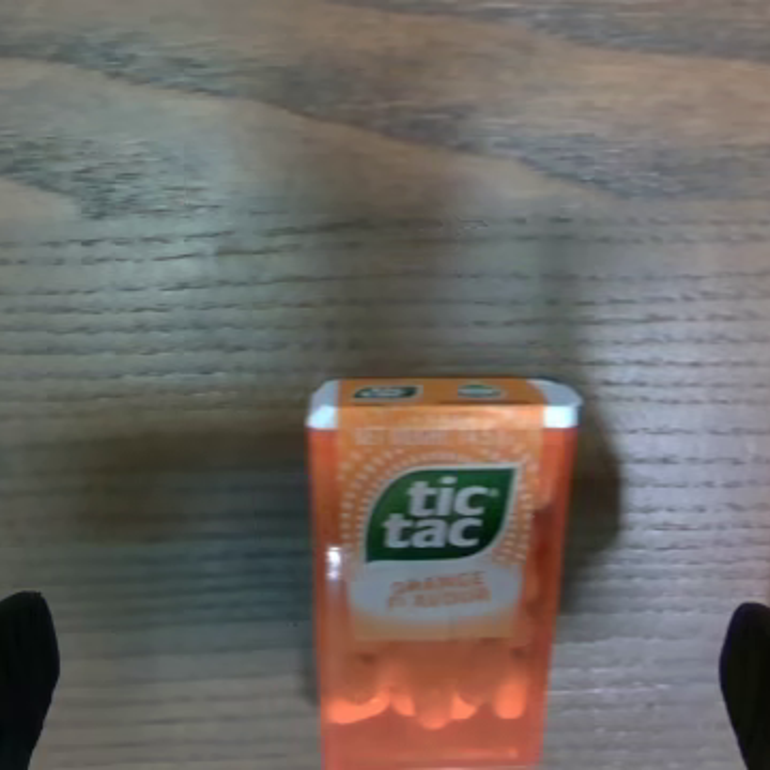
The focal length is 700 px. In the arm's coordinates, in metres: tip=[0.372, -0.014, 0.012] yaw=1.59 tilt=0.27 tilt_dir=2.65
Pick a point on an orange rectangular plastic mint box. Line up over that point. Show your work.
Orange rectangular plastic mint box: at (439, 452)
Where the gripper would land: (373, 617)
Gap right in the picture: about 0.009 m
Gap up in the picture: about 0.026 m
Picture right, in the arm's axes = (cos(yaw), sin(yaw)) = (cos(1.59), sin(1.59)) = (-0.019, 1.000)
Picture up, in the arm's axes = (-sin(yaw), cos(yaw)) = (-1.000, -0.019)
Move = gap right * picture right + gap up * picture up = 0.009 * (-0.019, 1.000) + 0.026 * (-1.000, -0.019) = (-0.026, 0.009) m
Target = tip + move = (0.372, -0.014) + (-0.026, 0.009) = (0.346, -0.005) m
Distance to move = sqrt((-0.026)^2 + 0.009^2) = 0.028 m
Already lined up (within 0.02 m)? 0.028 >= 0.02, so no
